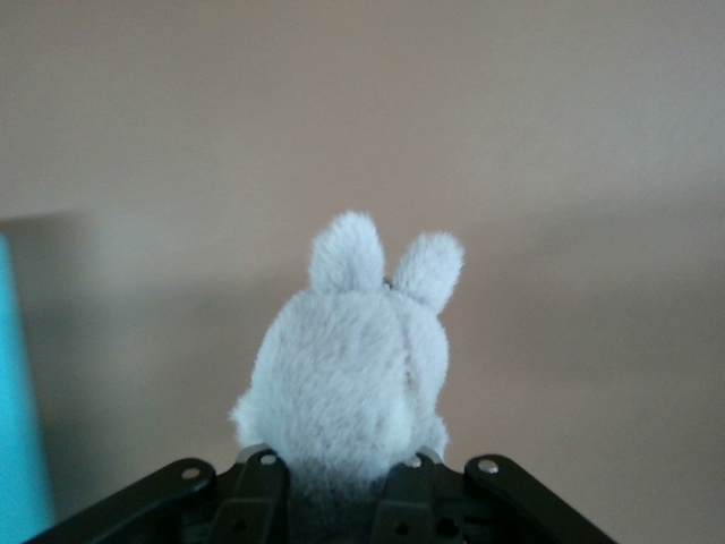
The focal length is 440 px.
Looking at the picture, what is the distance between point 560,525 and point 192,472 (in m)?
0.09

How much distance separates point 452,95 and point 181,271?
0.22 metres

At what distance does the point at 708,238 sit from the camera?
28.5cm

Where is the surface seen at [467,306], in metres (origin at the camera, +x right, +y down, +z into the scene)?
(0.069, 0.020, 0.301)

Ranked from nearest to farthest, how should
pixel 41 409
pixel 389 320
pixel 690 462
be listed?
pixel 389 320 < pixel 690 462 < pixel 41 409

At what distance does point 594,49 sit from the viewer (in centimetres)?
27.6

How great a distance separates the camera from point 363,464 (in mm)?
108

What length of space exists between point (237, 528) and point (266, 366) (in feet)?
0.14

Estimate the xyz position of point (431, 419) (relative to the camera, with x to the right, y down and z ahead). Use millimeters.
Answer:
(18, 40, 124)

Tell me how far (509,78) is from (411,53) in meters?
0.07

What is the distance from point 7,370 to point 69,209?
4.81 inches

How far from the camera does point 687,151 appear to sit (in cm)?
27.9

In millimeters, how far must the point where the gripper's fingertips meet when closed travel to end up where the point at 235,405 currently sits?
179

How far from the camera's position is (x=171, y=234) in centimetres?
31.1

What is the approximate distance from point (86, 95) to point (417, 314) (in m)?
0.31

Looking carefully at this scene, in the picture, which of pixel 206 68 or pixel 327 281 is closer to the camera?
pixel 327 281

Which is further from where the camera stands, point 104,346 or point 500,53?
point 104,346

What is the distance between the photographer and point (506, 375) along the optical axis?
12.01 inches

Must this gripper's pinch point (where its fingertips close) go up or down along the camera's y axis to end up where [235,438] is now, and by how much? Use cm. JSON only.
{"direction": "down", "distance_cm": 5.8}

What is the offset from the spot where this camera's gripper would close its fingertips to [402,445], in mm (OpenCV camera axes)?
(20, -19, -53)

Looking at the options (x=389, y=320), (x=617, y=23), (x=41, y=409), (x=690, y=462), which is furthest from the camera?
(x=41, y=409)

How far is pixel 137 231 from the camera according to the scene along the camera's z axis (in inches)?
12.31

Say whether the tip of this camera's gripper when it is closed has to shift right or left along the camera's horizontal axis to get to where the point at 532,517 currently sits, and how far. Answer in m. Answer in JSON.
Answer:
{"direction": "right", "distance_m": 0.046}

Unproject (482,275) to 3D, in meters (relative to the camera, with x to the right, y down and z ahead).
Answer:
(0.079, -0.001, 0.298)

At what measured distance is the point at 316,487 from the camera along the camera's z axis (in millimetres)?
109

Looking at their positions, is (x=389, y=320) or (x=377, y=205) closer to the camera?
(x=389, y=320)

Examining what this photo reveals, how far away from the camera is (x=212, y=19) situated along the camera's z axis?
0.957ft
